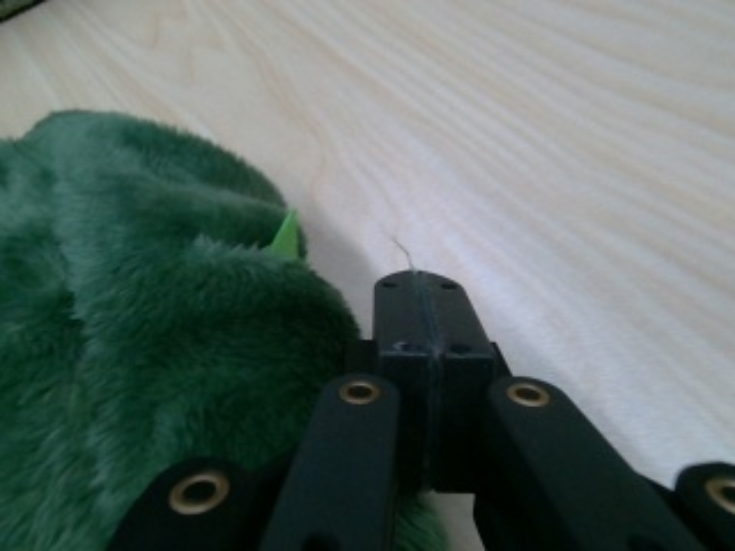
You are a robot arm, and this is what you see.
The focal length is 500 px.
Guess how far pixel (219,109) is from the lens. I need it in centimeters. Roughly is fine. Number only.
20
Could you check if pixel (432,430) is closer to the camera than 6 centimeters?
No
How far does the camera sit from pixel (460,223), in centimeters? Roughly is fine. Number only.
15
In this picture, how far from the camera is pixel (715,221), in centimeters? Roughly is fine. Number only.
14
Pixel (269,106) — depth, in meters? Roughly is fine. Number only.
0.19
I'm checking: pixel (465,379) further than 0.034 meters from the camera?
Yes
